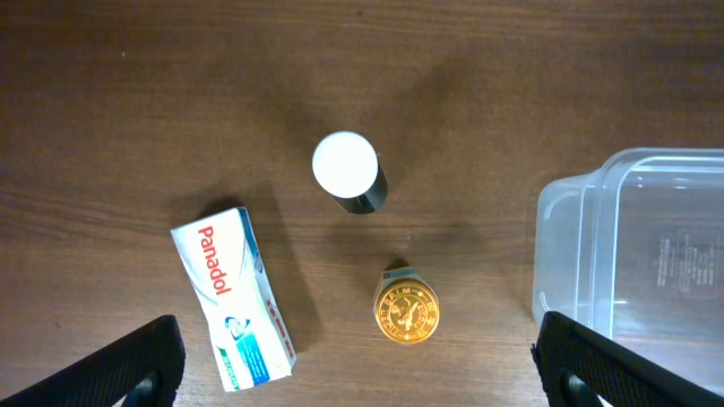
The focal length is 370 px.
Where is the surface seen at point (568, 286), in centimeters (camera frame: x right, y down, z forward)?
(15.4, 6.2, 27.2)

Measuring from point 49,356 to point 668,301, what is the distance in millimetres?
476

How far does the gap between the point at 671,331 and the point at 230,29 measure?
15.91 inches

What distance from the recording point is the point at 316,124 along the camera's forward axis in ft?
0.919

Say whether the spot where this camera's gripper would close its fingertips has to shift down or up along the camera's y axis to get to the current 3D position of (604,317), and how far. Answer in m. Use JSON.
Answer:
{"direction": "down", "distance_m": 0.022}

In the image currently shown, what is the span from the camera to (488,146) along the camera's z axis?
0.275m

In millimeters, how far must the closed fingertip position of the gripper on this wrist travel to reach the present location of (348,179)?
90

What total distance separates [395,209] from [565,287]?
0.457ft

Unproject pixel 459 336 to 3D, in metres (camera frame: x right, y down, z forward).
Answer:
(0.073, 0.099, 0.275)

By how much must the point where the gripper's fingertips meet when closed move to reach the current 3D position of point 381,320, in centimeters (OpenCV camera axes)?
(1.3, 3.8, 13.2)

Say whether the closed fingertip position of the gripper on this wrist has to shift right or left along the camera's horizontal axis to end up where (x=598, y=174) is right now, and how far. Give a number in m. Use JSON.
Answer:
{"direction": "right", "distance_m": 0.121}

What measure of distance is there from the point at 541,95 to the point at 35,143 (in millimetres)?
395

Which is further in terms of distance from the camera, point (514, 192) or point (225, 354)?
point (514, 192)

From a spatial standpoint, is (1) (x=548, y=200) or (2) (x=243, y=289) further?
(1) (x=548, y=200)

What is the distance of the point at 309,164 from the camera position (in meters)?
0.280

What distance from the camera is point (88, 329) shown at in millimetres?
286

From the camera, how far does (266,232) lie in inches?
11.06

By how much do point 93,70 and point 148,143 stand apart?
0.074 metres

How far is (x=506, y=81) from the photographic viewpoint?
10.83 inches

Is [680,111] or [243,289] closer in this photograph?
[243,289]

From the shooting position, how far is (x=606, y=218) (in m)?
0.178

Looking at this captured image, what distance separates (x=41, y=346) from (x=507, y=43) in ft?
1.416

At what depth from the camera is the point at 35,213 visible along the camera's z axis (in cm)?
28.8

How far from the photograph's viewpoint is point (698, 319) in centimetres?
26.9

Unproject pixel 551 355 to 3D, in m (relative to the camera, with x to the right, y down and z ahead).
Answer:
(0.046, 0.037, 0.088)
